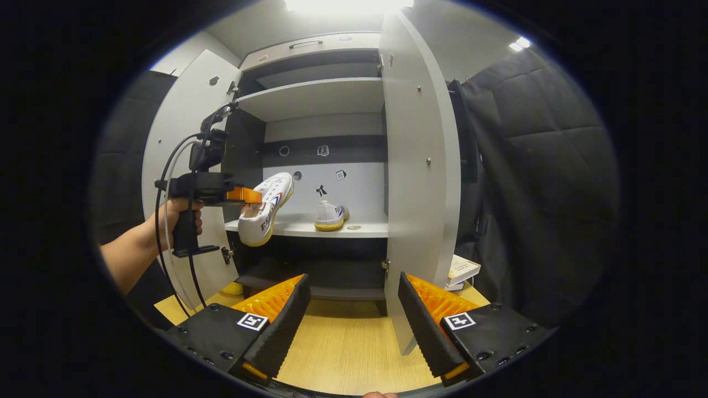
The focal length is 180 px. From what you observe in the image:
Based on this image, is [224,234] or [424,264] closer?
[424,264]

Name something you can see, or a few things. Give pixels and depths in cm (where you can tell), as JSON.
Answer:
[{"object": "grey shoe cabinet", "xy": [316, 100], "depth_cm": 47.7}, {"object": "yellow wooden floor", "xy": [343, 348]}]

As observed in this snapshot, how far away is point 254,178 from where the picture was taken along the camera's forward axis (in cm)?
59.3

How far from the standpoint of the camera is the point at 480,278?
763 mm

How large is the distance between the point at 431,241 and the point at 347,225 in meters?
0.32

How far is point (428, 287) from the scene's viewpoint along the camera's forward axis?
4.43 inches

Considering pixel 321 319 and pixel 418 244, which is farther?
pixel 321 319

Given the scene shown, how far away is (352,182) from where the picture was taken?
65.3cm

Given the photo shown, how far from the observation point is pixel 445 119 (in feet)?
0.38

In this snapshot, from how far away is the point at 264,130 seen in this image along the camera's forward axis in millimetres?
612

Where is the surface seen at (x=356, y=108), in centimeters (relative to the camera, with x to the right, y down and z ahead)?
(0.5, -39.2, 56.3)

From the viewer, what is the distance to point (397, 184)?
0.983 feet

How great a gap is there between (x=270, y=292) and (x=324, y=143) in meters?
0.63

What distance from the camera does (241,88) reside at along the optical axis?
14.88 inches

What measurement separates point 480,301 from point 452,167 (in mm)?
639

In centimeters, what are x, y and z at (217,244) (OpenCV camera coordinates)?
(-38.2, 12.8, 36.9)

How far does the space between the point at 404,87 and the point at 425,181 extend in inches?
6.37

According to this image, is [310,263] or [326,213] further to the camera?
[310,263]
